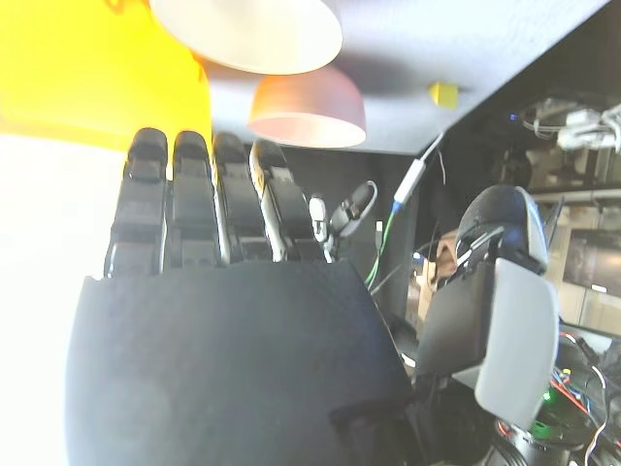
Query: Depth estimate for the surface at 603,411, please.
Result: Somewhere near 26.8 cm.
Query: Compute the depth of the surface at 504,178 in camera coordinates.
Result: The depth is 155.8 cm.
Query: How long would a straight line from the surface at 603,411 to the surface at 23,104 be?
Result: They're about 51.1 cm apart.
